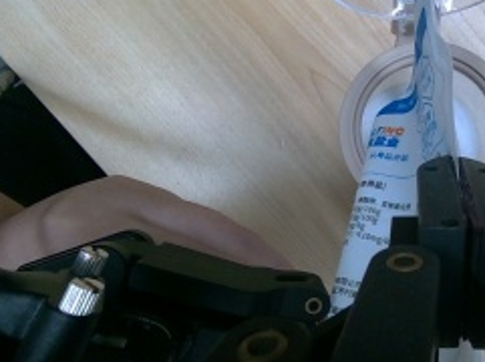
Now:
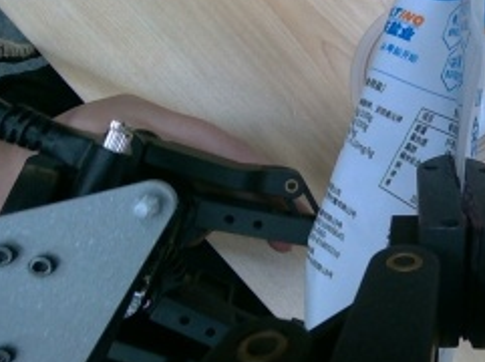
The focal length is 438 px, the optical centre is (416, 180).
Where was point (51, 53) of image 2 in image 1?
[32, 79]
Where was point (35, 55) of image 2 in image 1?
[15, 81]
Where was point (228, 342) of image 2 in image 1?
on the gripper
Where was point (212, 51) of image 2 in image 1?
[199, 79]
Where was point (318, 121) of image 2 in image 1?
[307, 151]
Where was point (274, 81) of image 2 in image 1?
[262, 110]
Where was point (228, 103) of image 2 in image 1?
[215, 132]
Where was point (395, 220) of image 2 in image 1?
on the gripper
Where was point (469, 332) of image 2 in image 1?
on the gripper
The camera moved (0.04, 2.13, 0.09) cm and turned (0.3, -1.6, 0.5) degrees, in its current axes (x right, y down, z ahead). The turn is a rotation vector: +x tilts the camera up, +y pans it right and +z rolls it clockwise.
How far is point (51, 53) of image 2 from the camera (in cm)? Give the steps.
Match in image 1: (32, 79)
Lens distortion: small
Without the rotation = (32, 79) rotated by (-0.3, 1.6, -0.5) degrees = (53, 87)
Disparity in y = 87 − 53 = 34 px
Pixels from centre = 87 − 180 = -93 px
Depth = (focal length × move down − pixels from centre × move ahead) / disparity = (438 × 2.13 − (-93) × 0.09) / 34 = (932.94 − (-8.37)) / 34 = 941.31 / 34 = 27.7 cm
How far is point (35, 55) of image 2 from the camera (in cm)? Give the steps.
Match in image 1: (15, 81)
Lens distortion: small
Without the rotation = (15, 81) rotated by (-0.3, 1.6, -0.5) degrees = (37, 89)
Disparity in y = 89 − 55 = 34 px
Pixels from centre = 89 − 180 = -91 px
Depth = (focal length × move down − pixels from centre × move ahead) / disparity = (438 × 2.13 − (-91) × 0.09) / 34 = (932.94 − (-8.19)) / 34 = 941.13 / 34 = 27.7 cm
